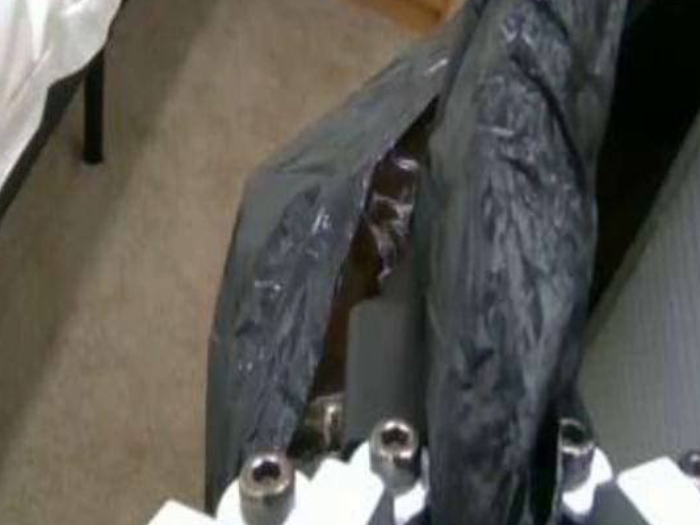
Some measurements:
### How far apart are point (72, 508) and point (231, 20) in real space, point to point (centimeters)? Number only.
74.6

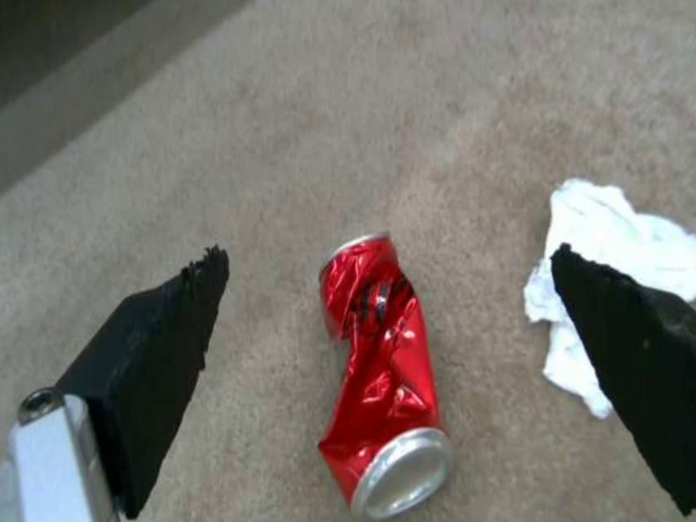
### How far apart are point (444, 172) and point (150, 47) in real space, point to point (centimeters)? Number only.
40.1

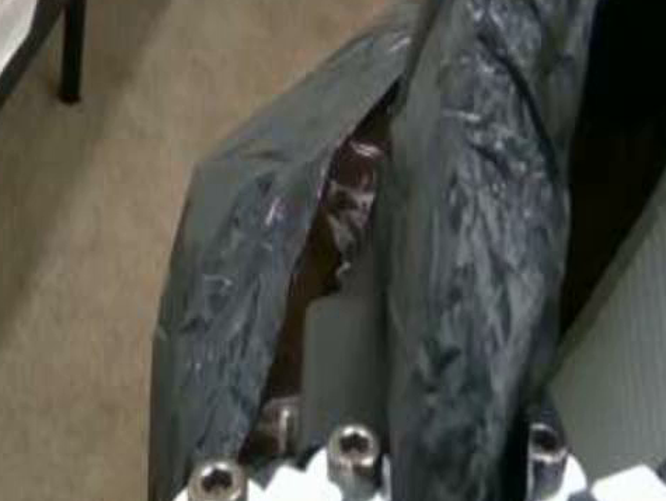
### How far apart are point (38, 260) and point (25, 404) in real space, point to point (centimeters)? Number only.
13.9

